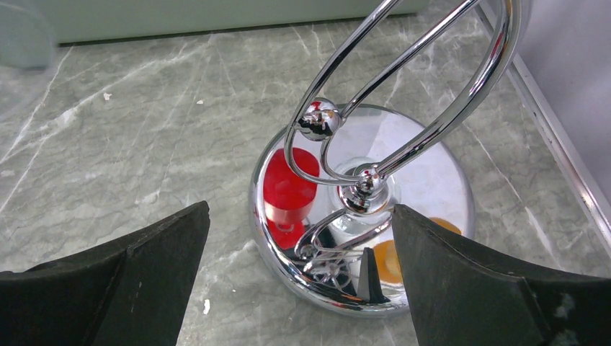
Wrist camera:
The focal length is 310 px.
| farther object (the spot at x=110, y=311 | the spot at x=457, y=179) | The spot at x=457, y=179 |
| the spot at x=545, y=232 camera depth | 21.0 cm |
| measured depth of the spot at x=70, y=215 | 20.7 cm |
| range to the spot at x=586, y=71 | 26.3 cm |
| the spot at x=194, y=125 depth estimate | 24.1 cm |
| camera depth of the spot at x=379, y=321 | 18.4 cm |
